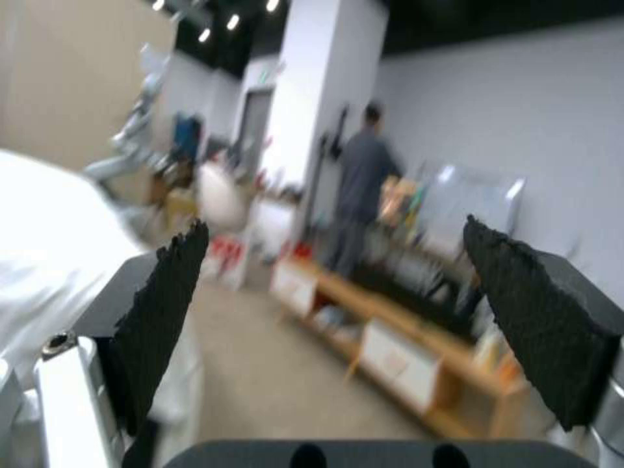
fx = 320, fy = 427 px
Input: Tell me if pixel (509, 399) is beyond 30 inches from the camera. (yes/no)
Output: Yes
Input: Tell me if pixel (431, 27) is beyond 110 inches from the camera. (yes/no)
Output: Yes
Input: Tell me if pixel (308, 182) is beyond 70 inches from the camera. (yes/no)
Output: Yes
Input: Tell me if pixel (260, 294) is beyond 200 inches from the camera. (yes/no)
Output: No
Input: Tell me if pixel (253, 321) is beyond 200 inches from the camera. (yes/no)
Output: No
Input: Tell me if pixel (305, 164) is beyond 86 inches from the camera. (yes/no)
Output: Yes
